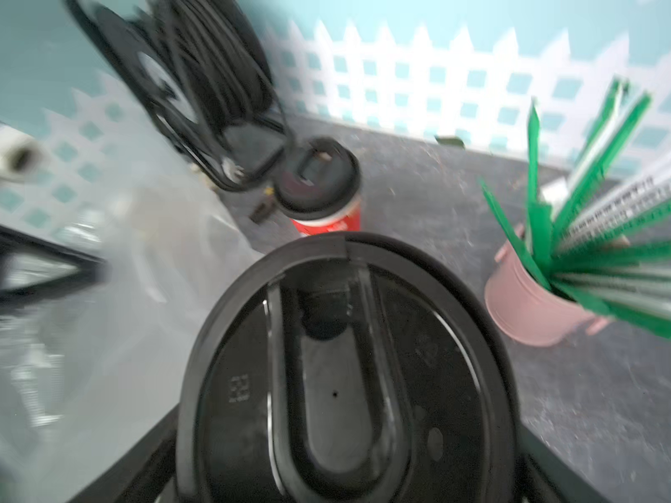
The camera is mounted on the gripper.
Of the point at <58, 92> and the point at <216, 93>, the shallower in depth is the point at <216, 93>.
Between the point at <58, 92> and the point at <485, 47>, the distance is 740 millimetres.
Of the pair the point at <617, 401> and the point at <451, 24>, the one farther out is the point at <451, 24>.
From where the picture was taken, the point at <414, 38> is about 429 millimetres away.
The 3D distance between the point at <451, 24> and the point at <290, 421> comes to 503 millimetres.
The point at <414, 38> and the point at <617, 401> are 501 millimetres apart.
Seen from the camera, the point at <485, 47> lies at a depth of 393 millimetres.
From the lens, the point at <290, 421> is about 64 millimetres away.
